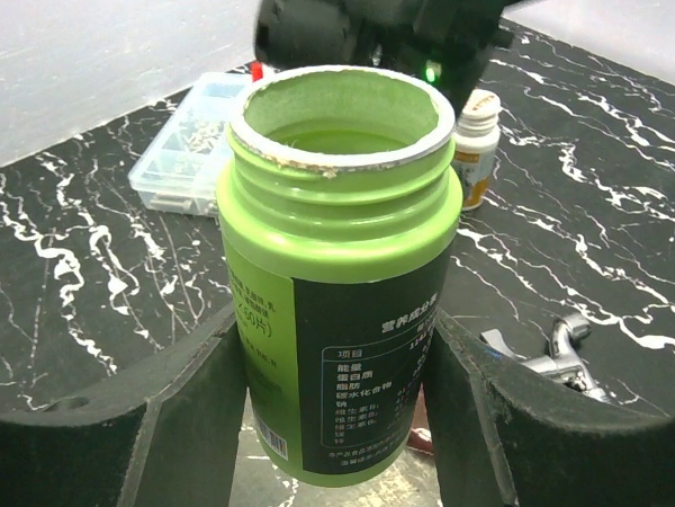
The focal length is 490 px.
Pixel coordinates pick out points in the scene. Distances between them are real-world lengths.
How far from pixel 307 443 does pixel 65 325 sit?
36.9cm

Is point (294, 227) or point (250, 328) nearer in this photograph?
point (294, 227)

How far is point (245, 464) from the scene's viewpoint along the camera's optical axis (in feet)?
1.084

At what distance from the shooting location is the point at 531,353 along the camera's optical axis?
14.87 inches

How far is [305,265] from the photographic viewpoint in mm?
82

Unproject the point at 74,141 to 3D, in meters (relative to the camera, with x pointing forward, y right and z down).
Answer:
(0.584, -0.315, -0.134)

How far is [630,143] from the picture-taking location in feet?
1.783

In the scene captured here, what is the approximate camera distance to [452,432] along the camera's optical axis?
0.106 m

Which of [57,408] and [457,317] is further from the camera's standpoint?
[457,317]

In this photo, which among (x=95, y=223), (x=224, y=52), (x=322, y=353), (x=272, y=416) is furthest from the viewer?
(x=224, y=52)

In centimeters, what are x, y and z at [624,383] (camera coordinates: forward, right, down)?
(35.8, 21.5, 9.7)

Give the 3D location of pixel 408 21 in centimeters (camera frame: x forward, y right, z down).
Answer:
(22.2, 3.3, -10.6)

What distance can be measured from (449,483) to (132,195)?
48.7cm

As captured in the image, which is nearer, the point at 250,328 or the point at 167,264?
the point at 250,328

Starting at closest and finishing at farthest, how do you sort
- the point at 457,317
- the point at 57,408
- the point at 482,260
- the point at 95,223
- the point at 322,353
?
the point at 57,408
the point at 322,353
the point at 457,317
the point at 482,260
the point at 95,223

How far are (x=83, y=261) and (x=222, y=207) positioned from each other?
1.401 ft

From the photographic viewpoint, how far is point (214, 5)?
24.35 inches

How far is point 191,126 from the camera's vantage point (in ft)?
1.722

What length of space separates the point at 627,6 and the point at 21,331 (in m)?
0.818

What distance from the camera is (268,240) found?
0.083 meters

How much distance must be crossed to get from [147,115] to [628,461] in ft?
2.148

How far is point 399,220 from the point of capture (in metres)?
0.082

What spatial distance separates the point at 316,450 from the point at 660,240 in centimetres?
45.4
